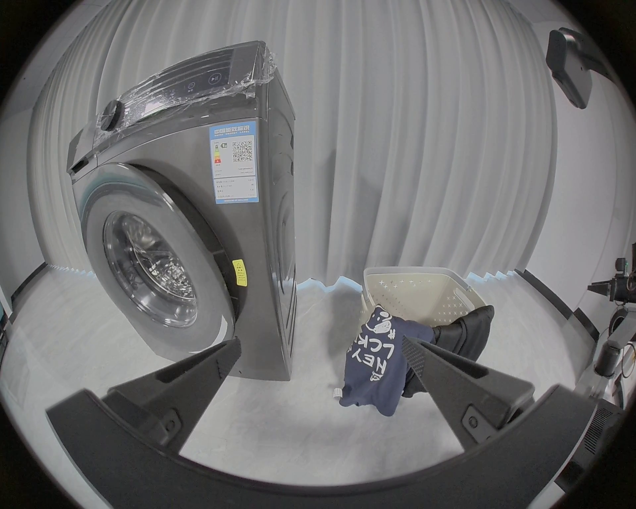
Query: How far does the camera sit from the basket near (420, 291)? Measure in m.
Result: about 0.604 m
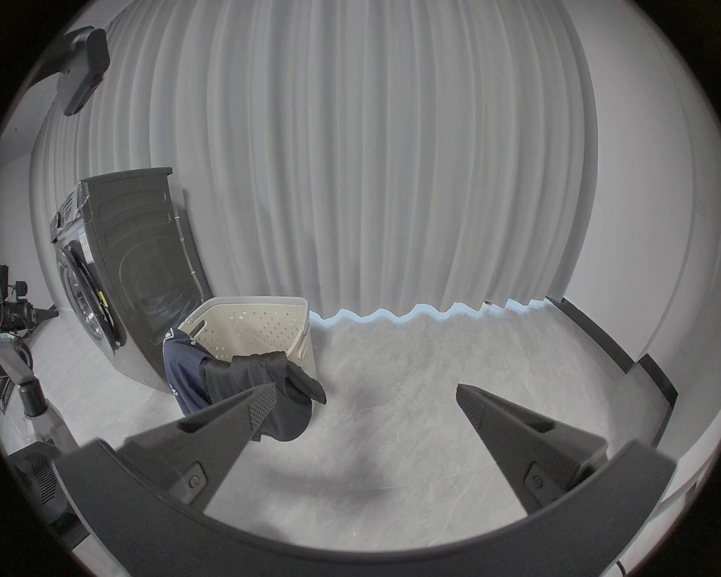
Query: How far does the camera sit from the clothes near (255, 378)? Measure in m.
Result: about 0.344 m
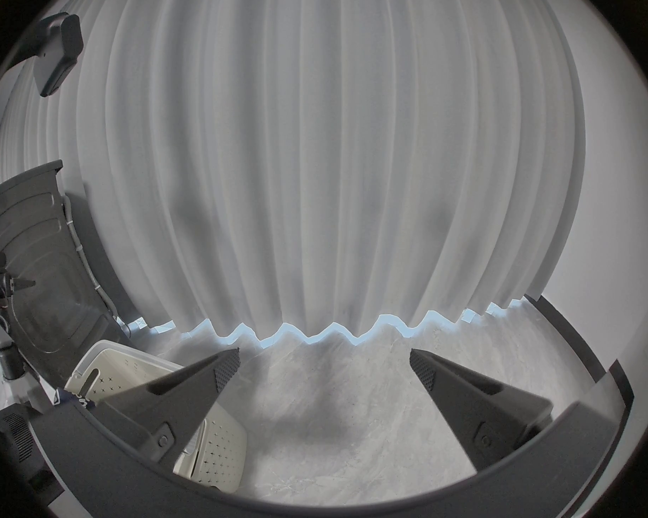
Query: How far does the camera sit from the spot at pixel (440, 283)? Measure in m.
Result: about 0.629 m
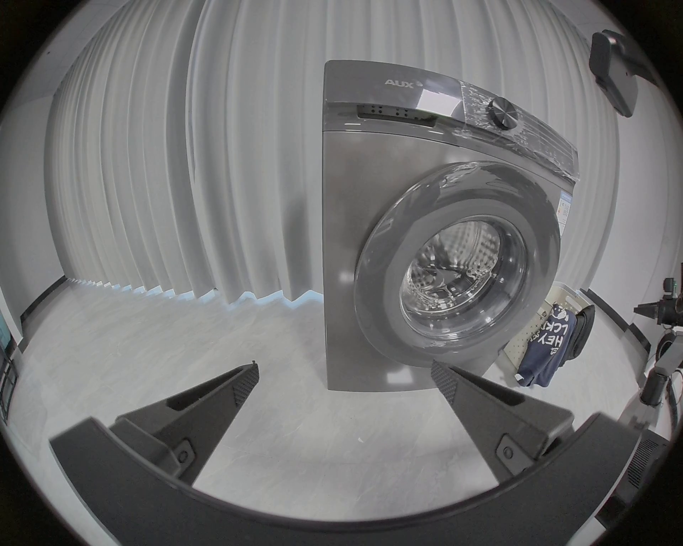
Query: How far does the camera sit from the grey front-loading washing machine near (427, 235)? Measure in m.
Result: about 0.291 m
